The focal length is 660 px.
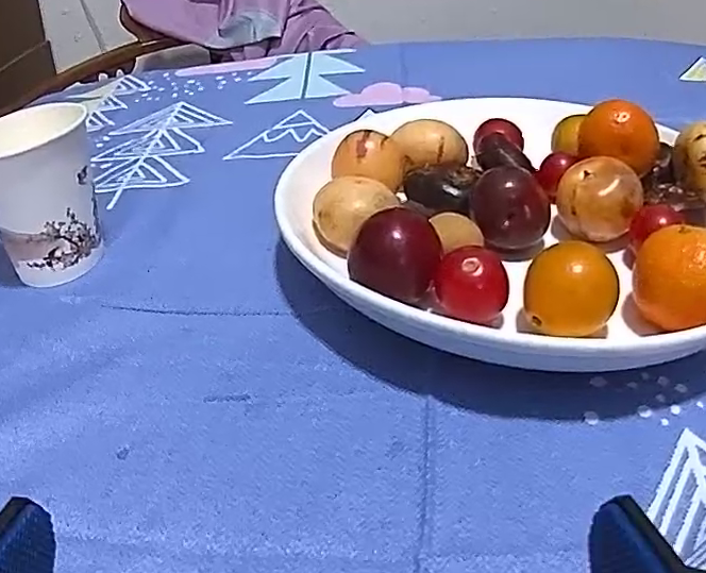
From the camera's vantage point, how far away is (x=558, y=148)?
0.364 metres

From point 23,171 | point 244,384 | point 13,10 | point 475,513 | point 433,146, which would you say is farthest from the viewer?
point 13,10

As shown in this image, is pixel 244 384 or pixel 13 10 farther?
pixel 13 10

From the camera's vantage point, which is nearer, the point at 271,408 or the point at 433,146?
the point at 271,408

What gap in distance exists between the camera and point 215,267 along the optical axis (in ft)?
1.074

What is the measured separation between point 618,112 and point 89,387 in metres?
0.289

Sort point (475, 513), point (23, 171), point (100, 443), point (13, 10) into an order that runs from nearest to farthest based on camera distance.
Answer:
point (475, 513)
point (100, 443)
point (23, 171)
point (13, 10)

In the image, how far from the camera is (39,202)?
0.295 metres

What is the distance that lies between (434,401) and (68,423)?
14.3cm

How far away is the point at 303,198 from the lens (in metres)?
0.323

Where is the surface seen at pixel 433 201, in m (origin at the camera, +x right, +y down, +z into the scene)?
(0.040, -0.043, 0.324)

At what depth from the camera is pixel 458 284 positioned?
0.245 metres

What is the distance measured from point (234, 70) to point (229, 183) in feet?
0.803

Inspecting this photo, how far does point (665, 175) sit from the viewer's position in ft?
1.092

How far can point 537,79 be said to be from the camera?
1.800 feet

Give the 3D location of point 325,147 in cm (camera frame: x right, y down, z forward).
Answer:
(-1.5, -7.8, 36.2)

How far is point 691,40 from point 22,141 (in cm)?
154.5

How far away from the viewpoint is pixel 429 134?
0.347 metres

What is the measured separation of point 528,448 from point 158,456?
0.132 m

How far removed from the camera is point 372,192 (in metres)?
0.303

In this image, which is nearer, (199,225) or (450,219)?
(450,219)

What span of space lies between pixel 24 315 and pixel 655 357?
0.939ft

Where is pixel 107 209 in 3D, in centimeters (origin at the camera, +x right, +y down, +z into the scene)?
(-15.4, -5.0, 39.2)
